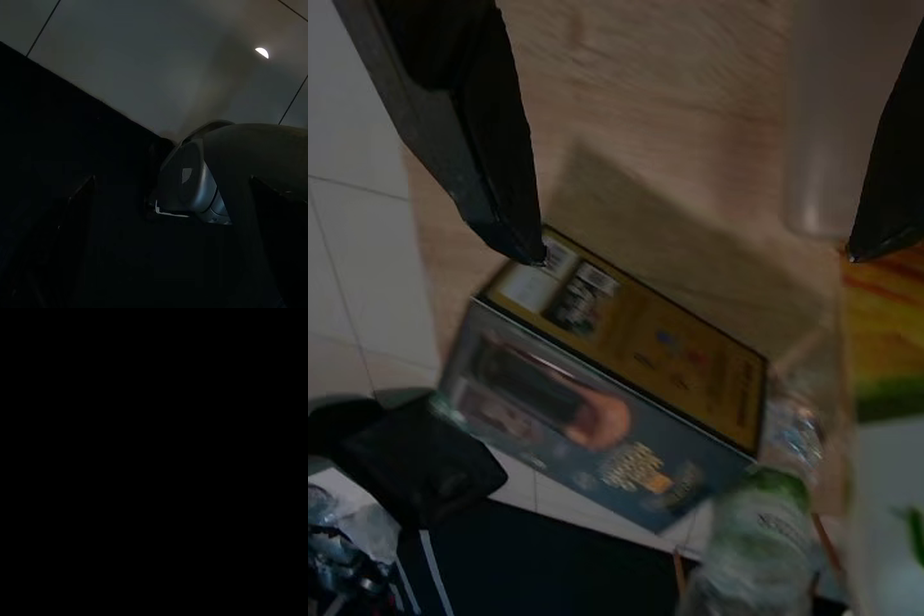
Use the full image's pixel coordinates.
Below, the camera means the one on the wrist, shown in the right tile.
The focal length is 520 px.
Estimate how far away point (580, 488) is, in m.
0.264
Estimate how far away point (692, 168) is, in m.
0.224
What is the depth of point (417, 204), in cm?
27.2
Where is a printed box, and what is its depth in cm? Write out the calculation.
Location: (618, 386)
Edges: (470, 305), (742, 471)
Apparent span = √((742 - 470)² + (471 - 305)²) = 319 px
Real span ≈ 13.6 cm
Depth = focal length × real span / apparent span = 520 × 13.6 / 319 = 22.2 cm
